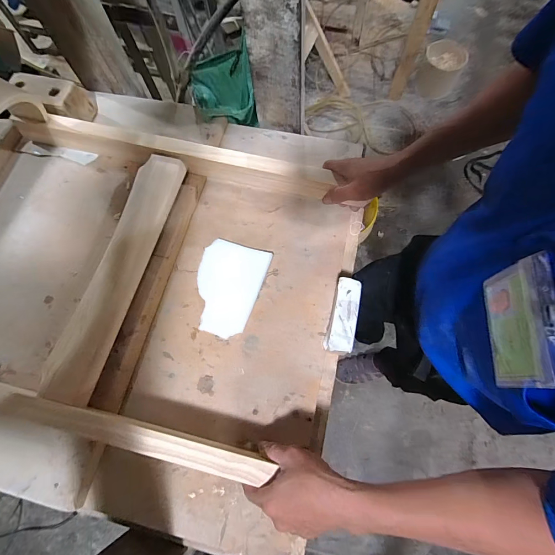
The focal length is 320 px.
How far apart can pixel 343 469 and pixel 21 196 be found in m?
1.313

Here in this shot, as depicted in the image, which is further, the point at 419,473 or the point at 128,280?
the point at 419,473

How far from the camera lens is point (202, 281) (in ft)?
1.894

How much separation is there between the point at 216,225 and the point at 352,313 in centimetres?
31.3

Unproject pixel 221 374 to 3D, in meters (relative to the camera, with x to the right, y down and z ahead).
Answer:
(-0.095, 0.164, 0.531)

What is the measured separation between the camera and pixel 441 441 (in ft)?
4.077

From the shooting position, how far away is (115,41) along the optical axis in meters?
0.650

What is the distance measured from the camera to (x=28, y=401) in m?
0.442

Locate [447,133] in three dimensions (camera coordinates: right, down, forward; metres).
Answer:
(0.242, -0.204, 0.453)

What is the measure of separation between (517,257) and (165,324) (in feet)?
1.669

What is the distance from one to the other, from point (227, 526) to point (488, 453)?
1186mm

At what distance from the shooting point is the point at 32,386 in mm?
503

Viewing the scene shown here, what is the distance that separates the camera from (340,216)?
0.637 m

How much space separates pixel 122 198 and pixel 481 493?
0.712 m

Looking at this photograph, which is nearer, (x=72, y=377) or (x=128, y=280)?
(x=72, y=377)

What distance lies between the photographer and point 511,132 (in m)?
0.432

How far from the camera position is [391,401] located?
129.4 centimetres

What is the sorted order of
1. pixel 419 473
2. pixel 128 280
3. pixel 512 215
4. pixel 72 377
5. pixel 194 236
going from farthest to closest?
pixel 419 473, pixel 194 236, pixel 128 280, pixel 72 377, pixel 512 215

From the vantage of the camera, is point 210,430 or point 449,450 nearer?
point 210,430

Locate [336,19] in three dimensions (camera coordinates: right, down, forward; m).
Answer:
(0.356, -1.567, 1.952)

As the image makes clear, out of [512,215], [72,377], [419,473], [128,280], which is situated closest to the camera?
[512,215]

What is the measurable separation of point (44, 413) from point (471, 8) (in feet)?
9.746

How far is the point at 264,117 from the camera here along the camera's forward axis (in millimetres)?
705
